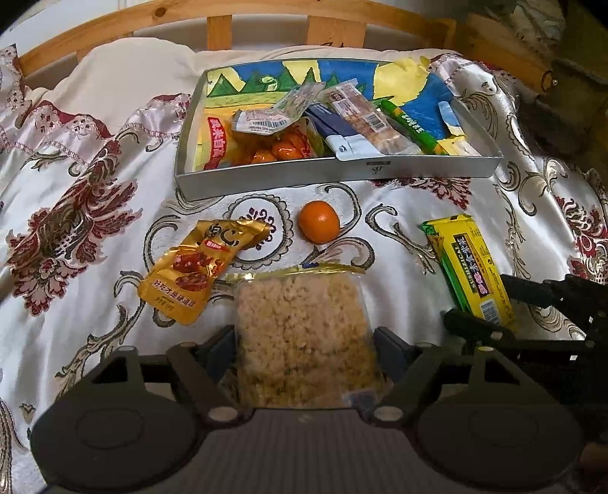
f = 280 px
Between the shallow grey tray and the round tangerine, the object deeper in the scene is the shallow grey tray.
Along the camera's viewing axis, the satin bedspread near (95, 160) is 21.5 cm out.
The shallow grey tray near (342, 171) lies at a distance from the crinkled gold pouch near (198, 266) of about 15.1 cm.
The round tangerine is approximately 3.2 cm in width.
